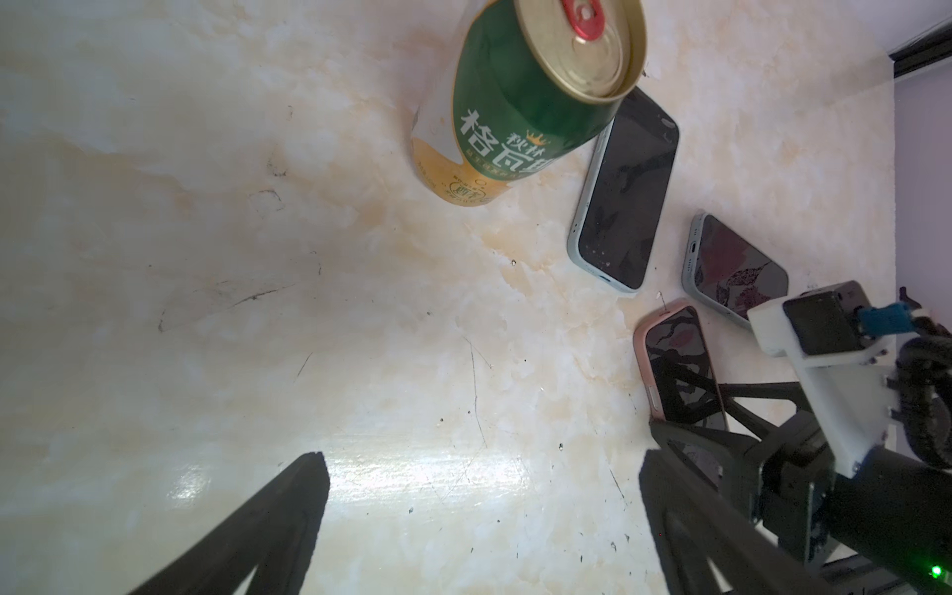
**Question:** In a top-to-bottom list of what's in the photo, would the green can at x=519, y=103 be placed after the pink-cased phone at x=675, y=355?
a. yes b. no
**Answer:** b

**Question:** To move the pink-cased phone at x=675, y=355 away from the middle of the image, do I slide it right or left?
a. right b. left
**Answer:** a

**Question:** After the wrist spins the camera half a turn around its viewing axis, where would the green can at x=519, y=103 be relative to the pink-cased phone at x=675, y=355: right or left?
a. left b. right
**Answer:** b

